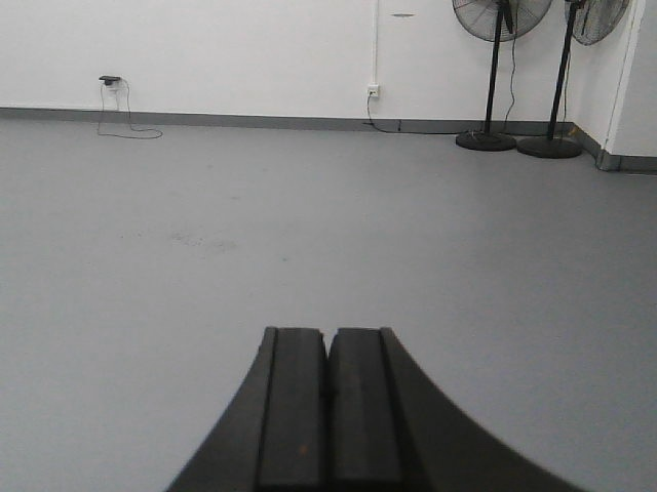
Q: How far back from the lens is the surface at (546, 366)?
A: About 145 centimetres.
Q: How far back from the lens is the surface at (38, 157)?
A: About 328 centimetres.
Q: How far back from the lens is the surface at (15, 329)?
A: About 163 centimetres.
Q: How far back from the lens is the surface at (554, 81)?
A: About 343 centimetres.
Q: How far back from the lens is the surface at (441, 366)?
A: About 145 centimetres.
